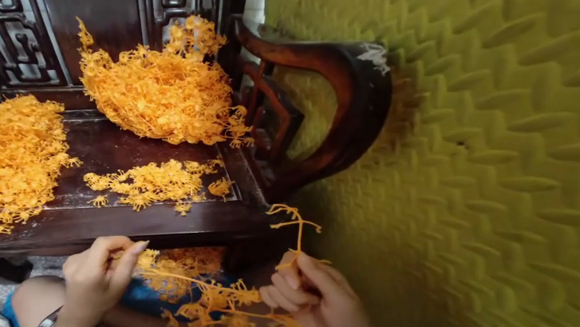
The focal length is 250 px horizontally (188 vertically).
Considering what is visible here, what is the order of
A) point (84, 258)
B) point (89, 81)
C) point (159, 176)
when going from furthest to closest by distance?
point (89, 81) > point (159, 176) > point (84, 258)

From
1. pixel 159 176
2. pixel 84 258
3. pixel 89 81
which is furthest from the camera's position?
pixel 89 81

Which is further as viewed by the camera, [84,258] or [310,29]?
[310,29]

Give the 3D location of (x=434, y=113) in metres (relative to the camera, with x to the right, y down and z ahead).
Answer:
(0.103, -0.048, 0.279)

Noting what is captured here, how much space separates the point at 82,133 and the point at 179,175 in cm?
31.1

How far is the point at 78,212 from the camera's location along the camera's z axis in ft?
0.961

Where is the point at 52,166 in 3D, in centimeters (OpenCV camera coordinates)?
(-40.0, -1.0, 33.6)

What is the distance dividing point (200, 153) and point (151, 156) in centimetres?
10.1

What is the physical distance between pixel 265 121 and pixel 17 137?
44.2 centimetres

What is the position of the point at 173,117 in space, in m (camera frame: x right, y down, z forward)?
(-0.204, -0.118, 0.451)

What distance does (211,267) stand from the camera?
50.9cm

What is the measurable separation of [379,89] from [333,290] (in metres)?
0.212

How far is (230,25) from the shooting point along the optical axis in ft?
1.900

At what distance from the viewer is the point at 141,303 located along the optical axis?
43.0 cm

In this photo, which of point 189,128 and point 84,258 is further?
point 189,128

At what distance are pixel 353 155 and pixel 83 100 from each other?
2.082 ft

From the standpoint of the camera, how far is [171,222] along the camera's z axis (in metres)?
0.343

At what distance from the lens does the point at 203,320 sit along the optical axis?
21.0 cm

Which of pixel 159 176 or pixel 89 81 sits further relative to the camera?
pixel 89 81

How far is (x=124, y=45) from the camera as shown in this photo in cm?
50.0

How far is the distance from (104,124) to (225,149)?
1.004 ft

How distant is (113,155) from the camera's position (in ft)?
1.417

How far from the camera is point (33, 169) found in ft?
0.960
